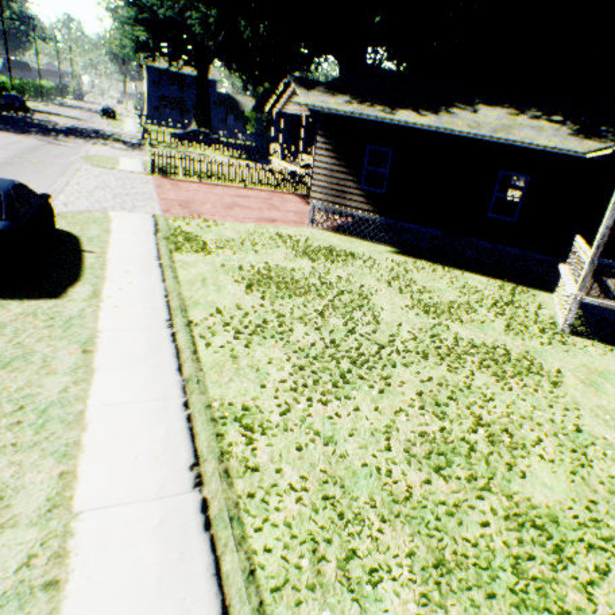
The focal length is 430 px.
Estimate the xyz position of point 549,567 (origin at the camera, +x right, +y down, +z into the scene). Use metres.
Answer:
(2.56, 2.75, 4.10)

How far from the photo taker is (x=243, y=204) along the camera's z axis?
70.3 feet

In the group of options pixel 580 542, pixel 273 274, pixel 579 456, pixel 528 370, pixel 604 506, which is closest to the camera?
pixel 580 542

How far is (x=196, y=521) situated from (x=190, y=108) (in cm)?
7991

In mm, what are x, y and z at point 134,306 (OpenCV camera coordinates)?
(-3274, 29, 8774)

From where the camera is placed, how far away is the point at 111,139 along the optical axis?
130 feet

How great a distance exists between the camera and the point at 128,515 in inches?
167

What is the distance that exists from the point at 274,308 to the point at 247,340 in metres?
1.90

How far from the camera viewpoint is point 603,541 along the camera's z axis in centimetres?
445

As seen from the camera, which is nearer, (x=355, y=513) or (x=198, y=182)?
(x=355, y=513)

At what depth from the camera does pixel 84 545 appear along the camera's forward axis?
390 cm

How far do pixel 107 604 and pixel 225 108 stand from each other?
8145cm

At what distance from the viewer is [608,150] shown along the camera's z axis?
9.27 metres

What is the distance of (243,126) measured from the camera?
78.0 meters

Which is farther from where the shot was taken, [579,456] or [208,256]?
[208,256]

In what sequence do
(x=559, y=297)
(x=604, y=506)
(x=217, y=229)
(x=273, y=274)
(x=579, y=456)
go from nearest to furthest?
(x=604, y=506) → (x=579, y=456) → (x=273, y=274) → (x=559, y=297) → (x=217, y=229)

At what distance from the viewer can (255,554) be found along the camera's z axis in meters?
4.02

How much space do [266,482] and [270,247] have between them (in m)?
10.5

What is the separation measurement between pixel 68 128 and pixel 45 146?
16.2m

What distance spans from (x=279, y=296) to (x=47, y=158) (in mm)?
20624

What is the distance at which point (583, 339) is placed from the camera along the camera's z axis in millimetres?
10485

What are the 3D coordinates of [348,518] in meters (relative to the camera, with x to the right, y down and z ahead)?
(0.45, 2.26, 4.42)

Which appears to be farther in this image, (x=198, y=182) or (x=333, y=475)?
(x=198, y=182)
